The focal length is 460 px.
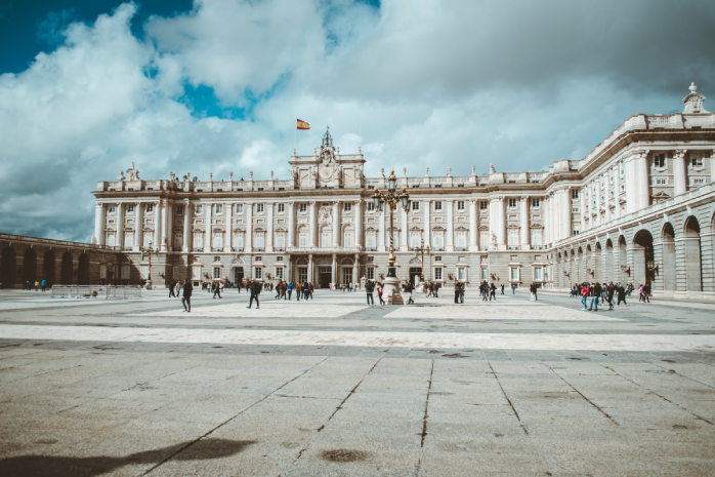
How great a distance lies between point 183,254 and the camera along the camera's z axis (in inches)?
2844

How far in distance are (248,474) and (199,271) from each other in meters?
72.3

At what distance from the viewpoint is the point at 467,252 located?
67125 millimetres

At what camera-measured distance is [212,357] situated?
9.02 m

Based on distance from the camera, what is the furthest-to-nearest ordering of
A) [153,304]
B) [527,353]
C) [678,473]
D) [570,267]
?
[570,267] → [153,304] → [527,353] → [678,473]

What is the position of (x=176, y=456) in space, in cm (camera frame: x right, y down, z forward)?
(-158, 190, 404)

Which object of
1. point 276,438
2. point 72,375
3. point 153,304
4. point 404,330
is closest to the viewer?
point 276,438

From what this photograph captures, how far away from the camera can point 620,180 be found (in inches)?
1839

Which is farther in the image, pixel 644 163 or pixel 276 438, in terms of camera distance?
pixel 644 163

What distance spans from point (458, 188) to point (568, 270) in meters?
19.8

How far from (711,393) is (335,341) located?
7484mm

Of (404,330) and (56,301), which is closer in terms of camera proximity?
(404,330)

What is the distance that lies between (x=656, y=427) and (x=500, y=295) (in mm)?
41847

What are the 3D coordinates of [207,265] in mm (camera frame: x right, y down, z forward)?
(-23290, 4133, 72000)

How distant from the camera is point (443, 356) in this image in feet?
30.8

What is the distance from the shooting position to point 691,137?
43.6 meters

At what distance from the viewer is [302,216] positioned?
7069 centimetres

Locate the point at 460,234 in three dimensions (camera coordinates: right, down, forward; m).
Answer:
(15.17, -0.60, 68.38)

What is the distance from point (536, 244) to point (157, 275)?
56.3 metres

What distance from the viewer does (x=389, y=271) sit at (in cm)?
2845

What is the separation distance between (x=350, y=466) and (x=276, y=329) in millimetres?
10459

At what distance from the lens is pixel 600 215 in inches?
2052

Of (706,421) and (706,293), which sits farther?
(706,293)
